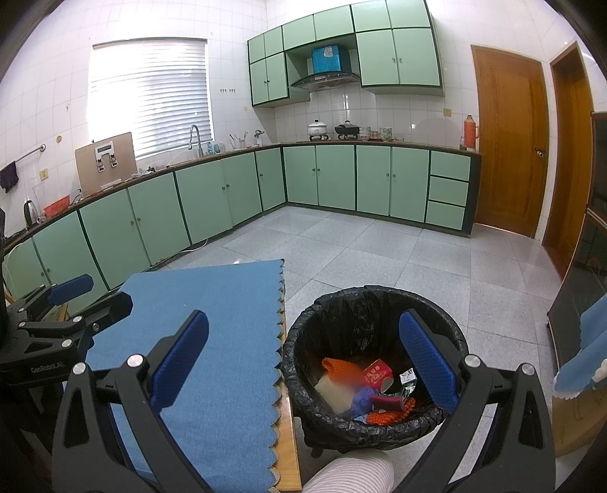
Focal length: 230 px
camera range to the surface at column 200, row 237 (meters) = 1.960
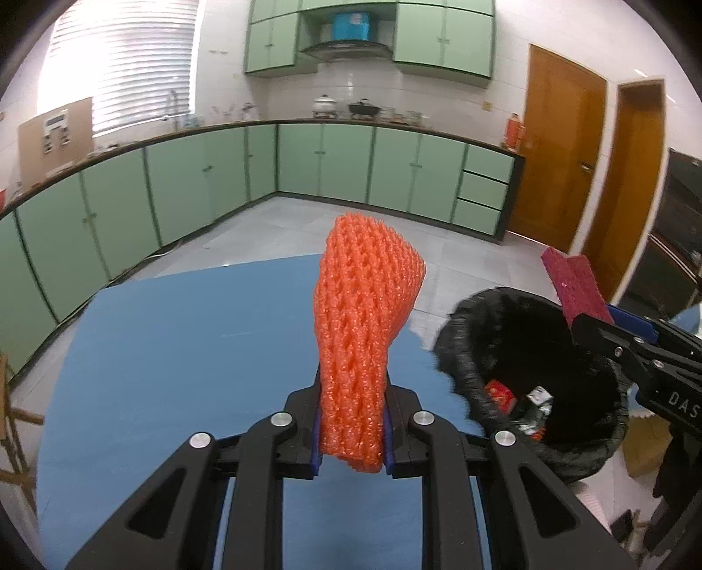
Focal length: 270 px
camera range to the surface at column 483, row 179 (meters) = 1.694
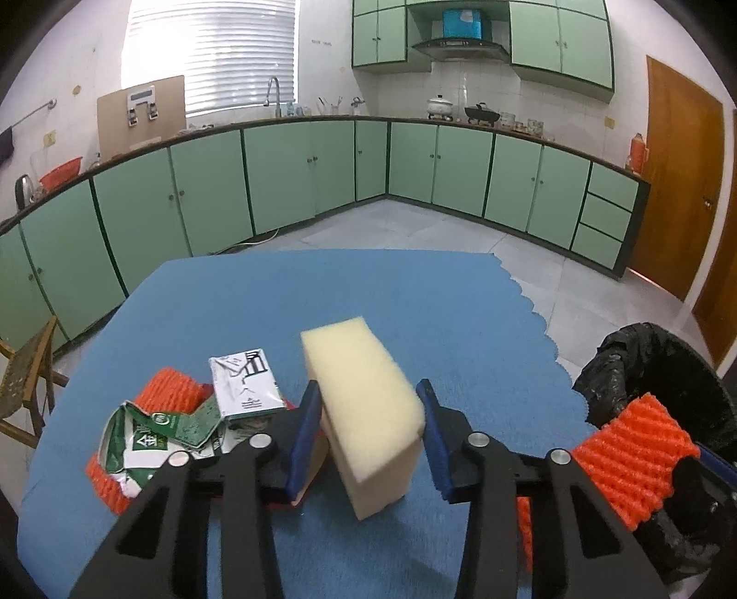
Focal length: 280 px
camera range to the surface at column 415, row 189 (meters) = 2.204
